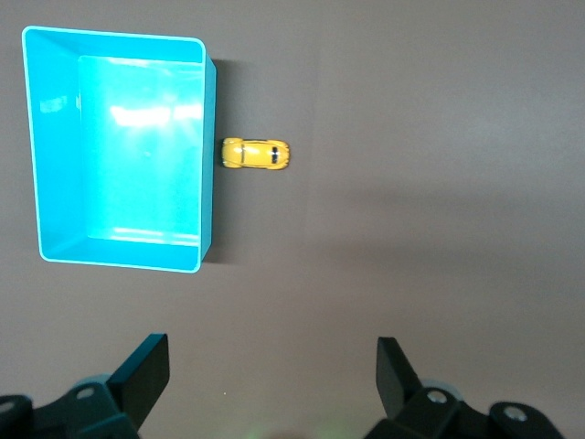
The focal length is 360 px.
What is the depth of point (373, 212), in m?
0.60
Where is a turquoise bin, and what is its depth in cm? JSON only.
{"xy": [122, 102], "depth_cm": 57.0}
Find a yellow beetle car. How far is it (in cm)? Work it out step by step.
Pixel: (240, 153)
Opposite edges: (222, 152), (288, 155)
Apparent size = √((288 − 222)² + (155 − 152)²) = 66 px
True size ≈ 10.6 cm
Distance from the camera = focal length × true size ÷ apparent size = 360 × 10.6 ÷ 66 = 57.8 cm
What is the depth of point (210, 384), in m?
0.68
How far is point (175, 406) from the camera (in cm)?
68.9
